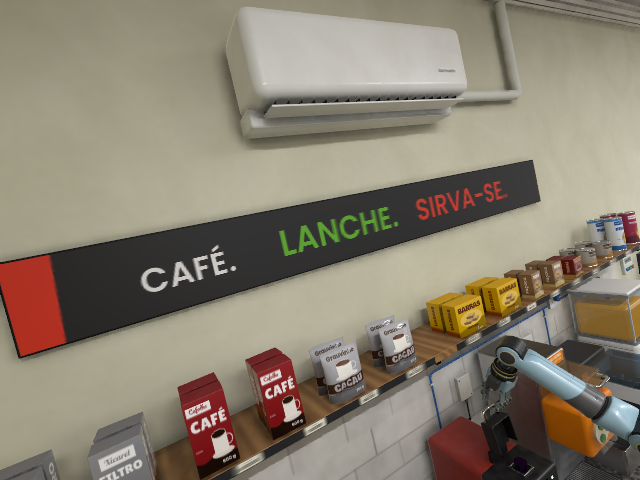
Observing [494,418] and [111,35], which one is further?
[494,418]

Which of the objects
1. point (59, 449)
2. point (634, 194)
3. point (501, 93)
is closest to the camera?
point (59, 449)

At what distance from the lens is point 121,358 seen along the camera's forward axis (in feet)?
2.665

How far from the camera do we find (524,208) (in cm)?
161.2

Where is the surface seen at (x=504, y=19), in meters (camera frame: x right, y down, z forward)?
(0.899, -1.075, 1.547)

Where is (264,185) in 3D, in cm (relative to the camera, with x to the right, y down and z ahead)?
(-17.6, -17.3, 100.8)

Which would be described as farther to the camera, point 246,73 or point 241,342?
point 241,342

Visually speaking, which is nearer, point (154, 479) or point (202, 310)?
point (154, 479)

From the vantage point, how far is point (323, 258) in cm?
106.4

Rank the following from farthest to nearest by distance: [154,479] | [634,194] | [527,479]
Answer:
[634,194] → [527,479] → [154,479]

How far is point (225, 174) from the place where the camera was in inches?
37.62

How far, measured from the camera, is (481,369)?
1.349m

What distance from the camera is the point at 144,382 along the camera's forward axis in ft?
2.729

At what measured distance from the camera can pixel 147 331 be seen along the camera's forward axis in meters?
0.841

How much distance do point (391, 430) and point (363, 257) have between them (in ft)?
2.104

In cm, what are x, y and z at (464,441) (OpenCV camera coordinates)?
(51.7, 72.1, 113.5)

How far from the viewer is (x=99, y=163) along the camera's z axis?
32.09 inches

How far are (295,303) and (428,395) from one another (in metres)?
0.684

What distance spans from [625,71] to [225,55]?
2.806 m

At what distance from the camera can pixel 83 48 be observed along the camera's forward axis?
2.670 ft

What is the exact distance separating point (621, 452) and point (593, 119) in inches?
72.56

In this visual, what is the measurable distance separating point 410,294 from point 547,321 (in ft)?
3.024

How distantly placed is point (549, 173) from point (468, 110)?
66.9 cm
